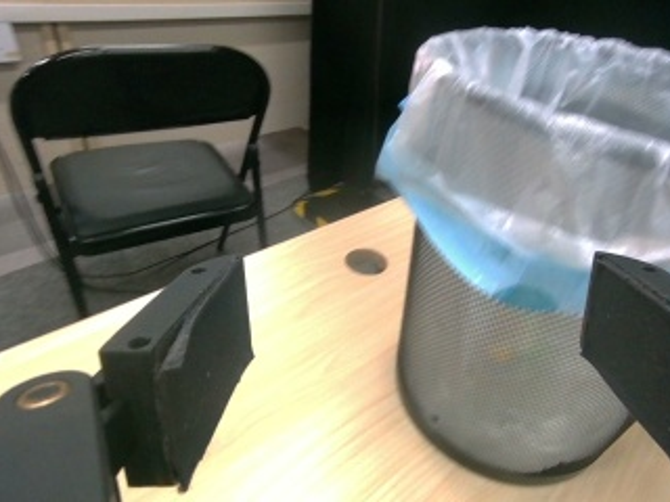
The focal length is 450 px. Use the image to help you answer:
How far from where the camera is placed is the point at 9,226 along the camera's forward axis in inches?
59.47

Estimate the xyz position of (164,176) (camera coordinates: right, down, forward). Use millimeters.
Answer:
(-397, -174, 1095)

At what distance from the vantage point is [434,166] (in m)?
0.223

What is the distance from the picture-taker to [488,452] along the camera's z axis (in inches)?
12.44

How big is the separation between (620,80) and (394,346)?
0.289m

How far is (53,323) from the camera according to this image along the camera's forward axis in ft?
4.075

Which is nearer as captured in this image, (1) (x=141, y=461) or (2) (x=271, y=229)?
(1) (x=141, y=461)

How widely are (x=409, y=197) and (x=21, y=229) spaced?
166.2 cm

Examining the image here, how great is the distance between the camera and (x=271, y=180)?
6.349ft

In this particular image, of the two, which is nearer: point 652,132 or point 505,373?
point 505,373

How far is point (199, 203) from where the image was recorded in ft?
3.364

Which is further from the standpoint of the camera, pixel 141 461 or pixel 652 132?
pixel 652 132

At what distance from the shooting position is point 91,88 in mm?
766

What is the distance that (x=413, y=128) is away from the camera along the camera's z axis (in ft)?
0.763

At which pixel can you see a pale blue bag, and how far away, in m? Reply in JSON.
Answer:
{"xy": [601, 147], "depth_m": 0.160}

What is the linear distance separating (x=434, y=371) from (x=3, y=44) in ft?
4.292

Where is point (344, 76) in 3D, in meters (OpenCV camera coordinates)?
(0.034, -0.577, 1.494)

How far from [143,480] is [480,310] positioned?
22.0cm
